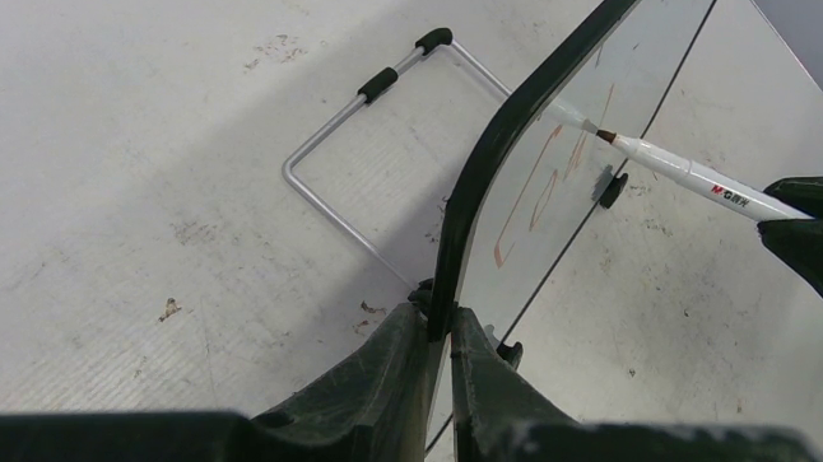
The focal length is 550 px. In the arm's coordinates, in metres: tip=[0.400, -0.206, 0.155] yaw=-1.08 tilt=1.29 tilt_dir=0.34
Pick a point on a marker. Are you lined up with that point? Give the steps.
Marker: pixel (703, 181)
Spot straight below the gripper: (305, 380)
Error right in the picture ≈ 0.099 m
Error up in the picture ≈ 0.060 m
Picture right, in the arm's axes = (cos(yaw), sin(yaw)) = (cos(-1.08), sin(-1.08)) = (0.471, -0.882)
Picture up, in the arm's axes = (-sin(yaw), cos(yaw)) = (0.882, 0.471)
Move = error right × picture right + error up × picture up = 0.099 × (0.471, -0.882) + 0.060 × (0.882, 0.471) = (0.100, -0.059) m
New position = tip + move = (0.400, -0.206) + (0.100, -0.059) = (0.500, -0.265) m
Distance to move = √(0.100² + (-0.059)²) = 0.116 m
Lined up (within 0.02 m)? 0.116 ≥ 0.02, so no
